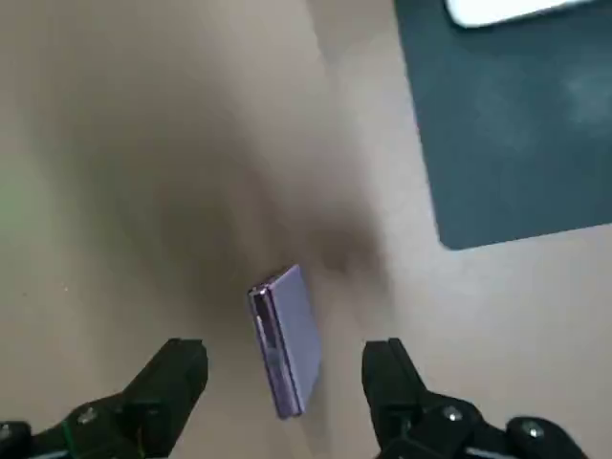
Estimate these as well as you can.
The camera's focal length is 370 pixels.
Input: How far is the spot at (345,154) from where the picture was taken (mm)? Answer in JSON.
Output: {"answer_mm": 270}
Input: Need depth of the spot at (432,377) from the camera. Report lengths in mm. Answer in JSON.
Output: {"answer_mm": 273}
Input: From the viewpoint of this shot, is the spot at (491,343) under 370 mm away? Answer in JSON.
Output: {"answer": true}
